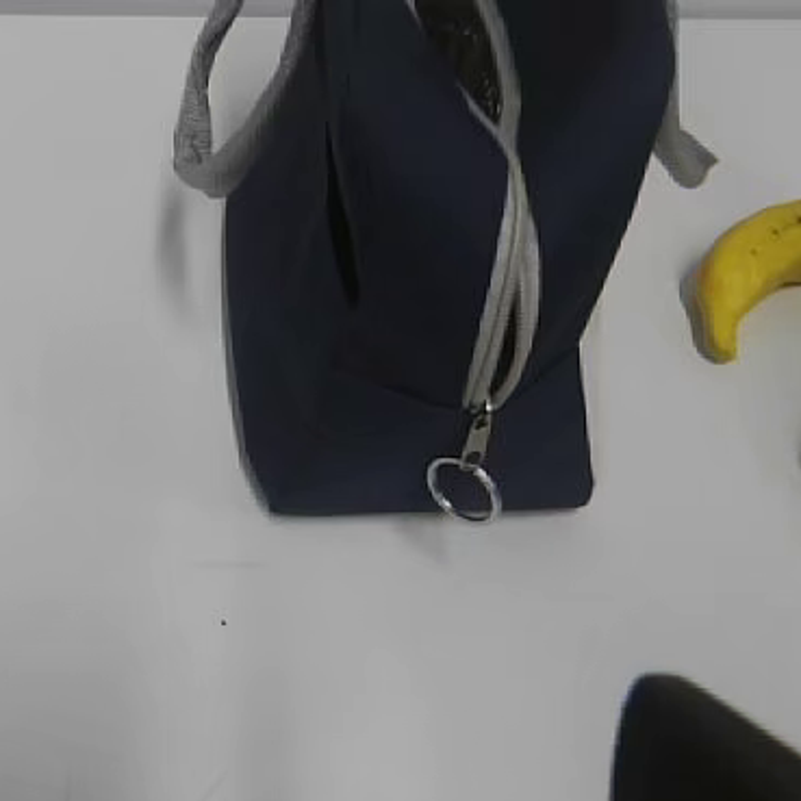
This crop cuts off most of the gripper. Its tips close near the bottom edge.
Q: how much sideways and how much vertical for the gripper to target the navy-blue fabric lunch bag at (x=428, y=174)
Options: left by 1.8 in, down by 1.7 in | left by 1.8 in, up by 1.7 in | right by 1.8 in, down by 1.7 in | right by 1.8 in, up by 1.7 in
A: right by 1.8 in, up by 1.7 in
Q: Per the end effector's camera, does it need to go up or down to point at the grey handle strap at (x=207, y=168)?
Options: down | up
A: up
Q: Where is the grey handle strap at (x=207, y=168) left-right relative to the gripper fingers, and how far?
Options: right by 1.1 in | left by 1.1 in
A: left by 1.1 in
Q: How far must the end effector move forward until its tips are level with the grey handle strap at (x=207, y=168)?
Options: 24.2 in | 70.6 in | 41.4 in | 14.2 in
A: 14.2 in
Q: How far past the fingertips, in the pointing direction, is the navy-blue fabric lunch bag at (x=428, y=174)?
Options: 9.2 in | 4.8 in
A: 9.2 in
